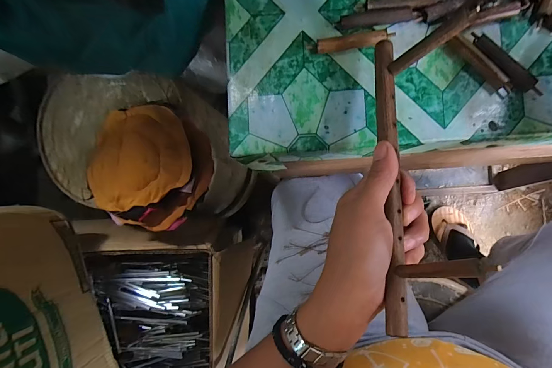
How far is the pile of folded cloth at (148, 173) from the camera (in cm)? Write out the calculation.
Edge pixels: (151, 104), (151, 230)
Real size: about 19.3 cm
Size in pixels = 230 - 104 = 126 px
Focal length: about 290 px
Depth = focal length * real size / size in pixels = 290 * 19.3 / 126 = 44.4 cm
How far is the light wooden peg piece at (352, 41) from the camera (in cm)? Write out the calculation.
Edge pixels: (309, 49), (395, 34)
Real size: about 7.9 cm
Size in pixels = sqrt((395 - 309)^2 + (49 - 34)^2) = 87 px
Depth = focal length * real size / size in pixels = 290 * 7.9 / 87 = 26.3 cm
